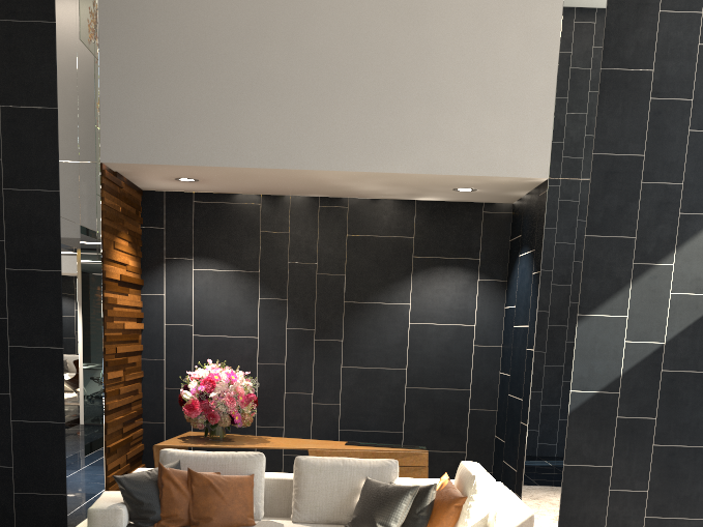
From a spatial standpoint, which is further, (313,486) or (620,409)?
(620,409)

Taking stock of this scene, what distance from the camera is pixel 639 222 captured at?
6837 mm

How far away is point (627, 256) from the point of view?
682 cm

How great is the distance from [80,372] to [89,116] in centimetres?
180

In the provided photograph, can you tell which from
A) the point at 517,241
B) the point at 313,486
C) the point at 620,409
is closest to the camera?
the point at 313,486

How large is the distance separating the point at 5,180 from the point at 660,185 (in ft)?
15.4

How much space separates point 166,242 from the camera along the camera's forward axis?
26.4 ft

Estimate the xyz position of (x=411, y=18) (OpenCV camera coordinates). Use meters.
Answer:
(0.41, -1.62, 6.90)

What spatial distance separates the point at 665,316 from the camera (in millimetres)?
6797

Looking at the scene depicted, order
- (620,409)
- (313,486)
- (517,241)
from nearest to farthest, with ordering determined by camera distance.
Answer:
(313,486)
(620,409)
(517,241)

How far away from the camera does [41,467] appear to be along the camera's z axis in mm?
6636

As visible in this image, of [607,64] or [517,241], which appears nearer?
[607,64]

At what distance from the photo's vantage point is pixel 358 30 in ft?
22.6

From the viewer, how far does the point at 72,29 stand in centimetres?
686

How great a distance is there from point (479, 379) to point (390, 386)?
79 centimetres

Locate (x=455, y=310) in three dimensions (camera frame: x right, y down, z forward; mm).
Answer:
(908, 408, 8064)

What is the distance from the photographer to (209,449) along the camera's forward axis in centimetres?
794

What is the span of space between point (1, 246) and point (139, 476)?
2.28m

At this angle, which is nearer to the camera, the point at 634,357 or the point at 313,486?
the point at 313,486

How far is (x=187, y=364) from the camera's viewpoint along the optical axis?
7993 millimetres

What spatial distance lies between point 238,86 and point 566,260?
8.68ft

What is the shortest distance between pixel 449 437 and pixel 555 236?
7.02ft

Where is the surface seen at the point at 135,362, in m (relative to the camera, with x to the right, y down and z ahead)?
(-1.87, 0.83, 7.73)
